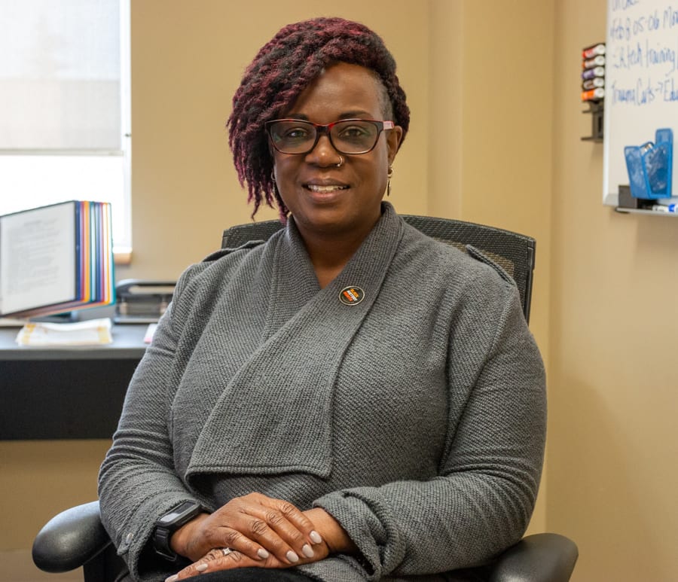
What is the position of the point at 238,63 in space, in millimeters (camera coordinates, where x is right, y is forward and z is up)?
(-294, 2613, 665)

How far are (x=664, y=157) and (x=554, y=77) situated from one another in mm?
731

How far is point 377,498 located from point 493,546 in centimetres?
18

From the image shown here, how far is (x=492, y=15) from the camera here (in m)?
2.27

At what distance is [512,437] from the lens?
1.28m

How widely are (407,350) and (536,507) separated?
1254 mm

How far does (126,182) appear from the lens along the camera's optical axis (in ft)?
8.82

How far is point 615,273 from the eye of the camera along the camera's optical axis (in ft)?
6.44

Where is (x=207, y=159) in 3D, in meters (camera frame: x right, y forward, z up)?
(-0.39, 2.63, 0.39)

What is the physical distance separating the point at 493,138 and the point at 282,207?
0.89 meters

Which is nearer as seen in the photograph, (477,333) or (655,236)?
(477,333)

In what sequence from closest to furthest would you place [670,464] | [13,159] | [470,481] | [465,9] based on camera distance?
[470,481]
[670,464]
[465,9]
[13,159]

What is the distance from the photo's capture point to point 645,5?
170 cm

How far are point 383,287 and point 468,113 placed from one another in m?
1.02

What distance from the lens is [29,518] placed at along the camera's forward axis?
2660mm

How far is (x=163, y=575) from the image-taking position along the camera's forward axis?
1.30 m

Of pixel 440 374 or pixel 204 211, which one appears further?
pixel 204 211

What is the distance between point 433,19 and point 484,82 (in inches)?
16.5

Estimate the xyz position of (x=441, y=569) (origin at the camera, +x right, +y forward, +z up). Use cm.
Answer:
(14, 123, -38)

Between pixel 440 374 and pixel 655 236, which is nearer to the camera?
pixel 440 374

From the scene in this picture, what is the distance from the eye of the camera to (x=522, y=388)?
4.25ft

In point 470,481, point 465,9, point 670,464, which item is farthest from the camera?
point 465,9

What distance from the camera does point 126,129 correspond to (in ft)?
8.72
